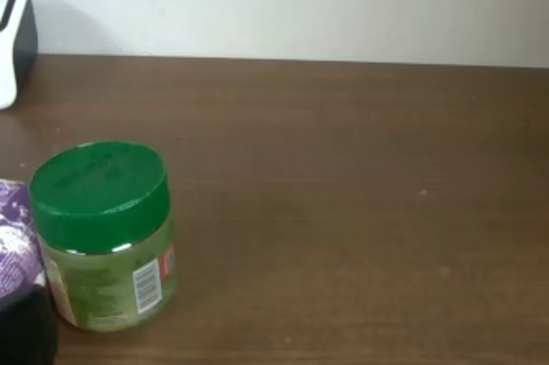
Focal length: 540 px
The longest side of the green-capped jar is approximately 9.9 centimetres.
